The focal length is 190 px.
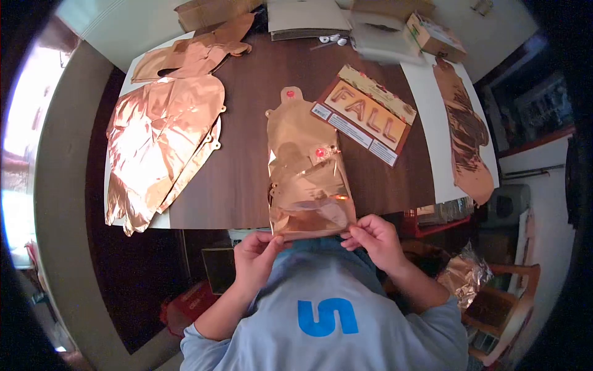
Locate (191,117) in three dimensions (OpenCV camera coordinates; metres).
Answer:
(-0.213, -0.132, 0.348)

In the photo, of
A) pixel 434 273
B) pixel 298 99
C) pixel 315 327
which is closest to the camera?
pixel 315 327

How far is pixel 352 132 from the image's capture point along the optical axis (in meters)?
0.34

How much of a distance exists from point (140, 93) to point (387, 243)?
692 mm

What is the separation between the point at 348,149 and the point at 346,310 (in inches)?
10.64

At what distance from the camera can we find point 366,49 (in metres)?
0.36

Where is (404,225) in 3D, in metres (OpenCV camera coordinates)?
(0.446, 0.183, 0.643)

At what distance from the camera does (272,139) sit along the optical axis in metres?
0.34

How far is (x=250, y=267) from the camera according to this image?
0.892 feet

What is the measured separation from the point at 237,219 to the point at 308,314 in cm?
20.1

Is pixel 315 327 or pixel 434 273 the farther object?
pixel 434 273

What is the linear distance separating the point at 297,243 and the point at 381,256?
22.2cm

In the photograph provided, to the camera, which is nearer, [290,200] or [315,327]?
[315,327]

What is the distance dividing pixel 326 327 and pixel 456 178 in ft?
1.38

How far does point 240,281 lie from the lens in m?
0.27

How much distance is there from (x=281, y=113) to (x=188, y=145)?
0.20 metres

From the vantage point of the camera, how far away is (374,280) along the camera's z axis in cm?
25.6

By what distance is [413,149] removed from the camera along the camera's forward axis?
33.1 cm

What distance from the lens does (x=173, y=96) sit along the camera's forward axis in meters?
0.36

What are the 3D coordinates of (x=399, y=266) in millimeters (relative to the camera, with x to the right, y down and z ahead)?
(184, 148, 261)

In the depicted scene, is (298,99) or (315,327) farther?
(298,99)

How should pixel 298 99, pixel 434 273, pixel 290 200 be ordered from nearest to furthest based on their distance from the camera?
pixel 290 200
pixel 298 99
pixel 434 273

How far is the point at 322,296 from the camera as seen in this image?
0.24 m
